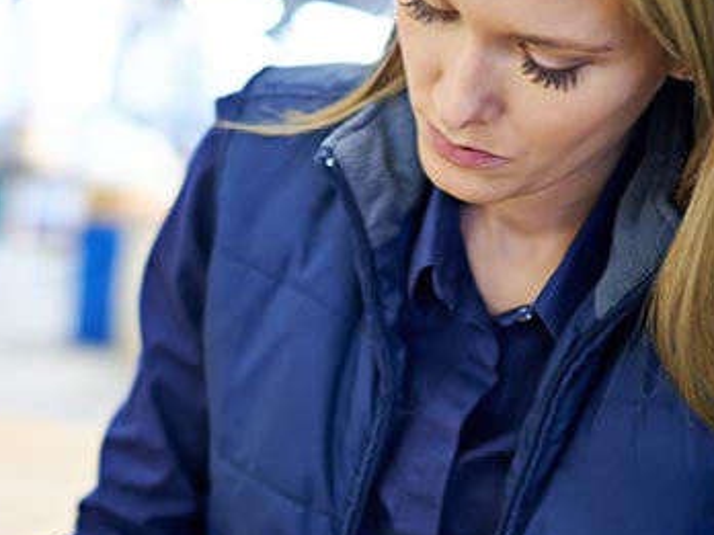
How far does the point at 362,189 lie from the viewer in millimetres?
933

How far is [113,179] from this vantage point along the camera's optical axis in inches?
307

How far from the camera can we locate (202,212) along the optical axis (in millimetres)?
1017

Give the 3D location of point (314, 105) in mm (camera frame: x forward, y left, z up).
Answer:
(1008, 30, 112)

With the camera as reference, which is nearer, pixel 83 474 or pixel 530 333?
pixel 530 333

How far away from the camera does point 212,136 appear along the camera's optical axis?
103cm

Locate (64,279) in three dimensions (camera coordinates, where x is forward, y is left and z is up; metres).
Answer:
(9.17, 1.88, -0.08)

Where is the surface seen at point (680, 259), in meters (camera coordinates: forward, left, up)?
(0.84, -0.18, 0.00)

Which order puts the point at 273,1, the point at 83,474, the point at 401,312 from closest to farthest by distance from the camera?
the point at 401,312, the point at 83,474, the point at 273,1

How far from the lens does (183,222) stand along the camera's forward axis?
102cm

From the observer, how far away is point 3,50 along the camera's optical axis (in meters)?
14.1

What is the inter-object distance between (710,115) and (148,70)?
13.5 m

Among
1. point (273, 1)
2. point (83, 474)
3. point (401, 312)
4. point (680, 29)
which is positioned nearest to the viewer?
point (680, 29)

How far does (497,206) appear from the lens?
3.17 feet

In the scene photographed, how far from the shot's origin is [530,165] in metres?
0.83

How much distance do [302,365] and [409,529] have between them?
0.13 metres

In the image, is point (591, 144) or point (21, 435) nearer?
point (591, 144)

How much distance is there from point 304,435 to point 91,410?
4.10 m

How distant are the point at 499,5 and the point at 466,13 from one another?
2 cm

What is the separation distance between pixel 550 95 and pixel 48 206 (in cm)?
904

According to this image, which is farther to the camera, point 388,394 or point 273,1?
point 273,1

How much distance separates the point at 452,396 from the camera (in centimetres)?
94

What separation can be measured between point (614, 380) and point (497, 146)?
0.18m
